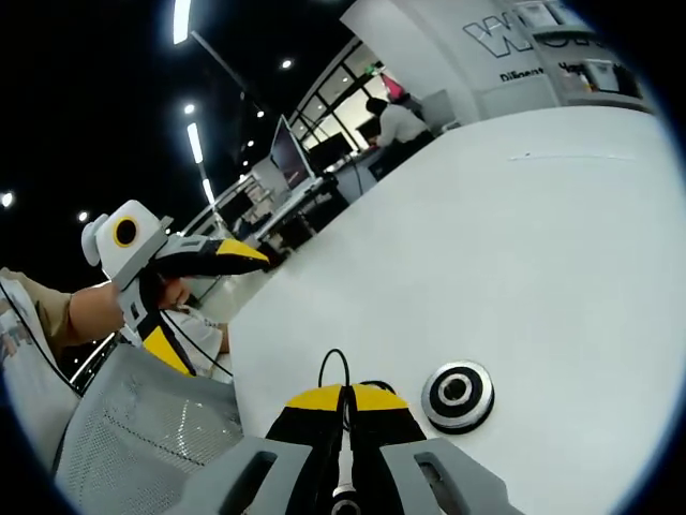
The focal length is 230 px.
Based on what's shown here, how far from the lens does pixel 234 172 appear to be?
3994mm

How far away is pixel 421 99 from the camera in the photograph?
67.00 inches

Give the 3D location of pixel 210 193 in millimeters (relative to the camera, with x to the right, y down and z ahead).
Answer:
(-2761, -1619, 3858)

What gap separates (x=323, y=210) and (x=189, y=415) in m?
2.436

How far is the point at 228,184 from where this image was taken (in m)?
4.224

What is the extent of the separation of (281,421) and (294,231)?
124.16 inches

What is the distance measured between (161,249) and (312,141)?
14.844 ft

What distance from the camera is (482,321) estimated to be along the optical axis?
0.470 ft

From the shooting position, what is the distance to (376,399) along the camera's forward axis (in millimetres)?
84

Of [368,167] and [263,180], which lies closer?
[368,167]

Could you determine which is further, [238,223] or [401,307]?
[238,223]

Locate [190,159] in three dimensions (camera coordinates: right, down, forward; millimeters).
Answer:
(-2397, -1751, 2579)

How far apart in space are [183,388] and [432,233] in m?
0.393

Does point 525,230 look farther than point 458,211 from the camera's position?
No

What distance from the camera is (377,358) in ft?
0.586

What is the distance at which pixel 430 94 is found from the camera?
5.261ft

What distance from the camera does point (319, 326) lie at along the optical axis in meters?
0.266

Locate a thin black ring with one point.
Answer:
(331, 363)
